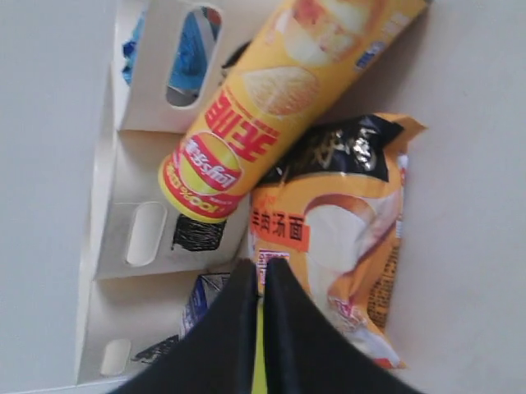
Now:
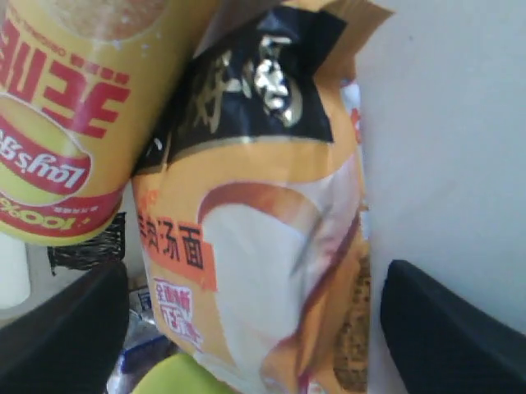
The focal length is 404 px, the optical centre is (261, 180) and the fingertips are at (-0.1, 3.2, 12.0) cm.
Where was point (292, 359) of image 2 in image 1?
[348, 284]
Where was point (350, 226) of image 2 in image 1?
[390, 225]
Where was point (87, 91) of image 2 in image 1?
[256, 137]
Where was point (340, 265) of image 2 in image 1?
[381, 245]
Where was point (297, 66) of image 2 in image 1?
[376, 143]
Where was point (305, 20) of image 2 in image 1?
[385, 124]
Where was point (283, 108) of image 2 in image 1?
[366, 162]
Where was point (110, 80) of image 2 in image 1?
[269, 133]
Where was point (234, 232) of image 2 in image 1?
[326, 217]
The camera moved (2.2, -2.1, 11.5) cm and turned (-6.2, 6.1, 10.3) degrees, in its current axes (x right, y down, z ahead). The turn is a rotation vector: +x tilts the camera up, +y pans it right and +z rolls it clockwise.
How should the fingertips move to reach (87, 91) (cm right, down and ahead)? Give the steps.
In image 1: (256, 137)
Lens distortion: small
Without the rotation = (256, 137) rotated by (6.2, -6.1, -10.3) degrees = (201, 97)
Parallax in x = 201 - 87 = 114 px
Pixels from centre = 201 - 261 = -60 px
Depth = (focal length * move right - pixels from centre * move ahead) / parallax = (404 * 2.2 - (-60) * 11.5) / 114 = (888.8 - (-690)) / 114 = 1578.8 / 114 = 13.8 cm
Right of the camera = (x - centre x) * depth / focal length = (87 - 261) * 13.8 / 404 = -5.9 cm
Down from the camera = (y - centre y) * depth / focal length = (91 - 180) * 13.8 / 404 = -3.0 cm
Offset = (right, down, depth) - fingertips = (-5.9, -3.0, 13.8) - (-0.1, 3.2, 12.0) = (-5.8, -6.2, 1.8) cm
Between the fingers? no
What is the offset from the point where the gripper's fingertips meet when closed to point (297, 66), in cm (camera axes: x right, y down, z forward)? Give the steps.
In image 1: (376, 143)
Lens distortion: small, but there's too little parallax to triangulate reliably
Depth by eye ≈ 11.0 cm
Right of the camera = (x - centre x) * depth / focal length = (297 - 261) * 11.0 / 404 = 1.0 cm
Down from the camera = (y - centre y) * depth / focal length = (66 - 180) * 11.0 / 404 = -3.1 cm
Offset = (right, down, depth) - fingertips = (1.0, -3.1, 11.0) - (-0.1, 3.2, 12.0) = (1.1, -6.3, -1.0) cm
Between the fingers? no
